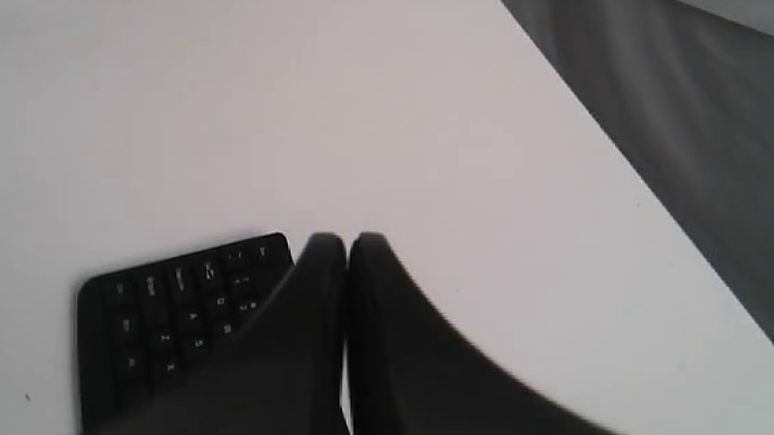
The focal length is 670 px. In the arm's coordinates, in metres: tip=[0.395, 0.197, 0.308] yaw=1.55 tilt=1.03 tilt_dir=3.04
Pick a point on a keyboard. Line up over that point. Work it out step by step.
Keyboard: pixel (154, 320)
Where the gripper would land: below the image
Offset right in the image ~ -0.071 m
Offset up in the image ~ 0.120 m
Image right, in the arm's axes = (cos(yaw), sin(yaw)) = (cos(1.55), sin(1.55)) = (0.021, 1.000)
Image up, in the arm's axes = (-sin(yaw), cos(yaw)) = (-1.000, 0.021)
Move = offset right * image right + offset up * image up = -0.071 * (0.021, 1.000) + 0.120 * (-1.000, 0.021) = (-0.121, -0.068) m
Goal = tip + move = (0.395, 0.197) + (-0.121, -0.068) = (0.274, 0.129) m
Length of the move = sqrt((-0.121)**2 + (-0.068)**2) = 0.139 m
Lined up to begin with (within 0.02 m)? 0.139 >= 0.02, so no
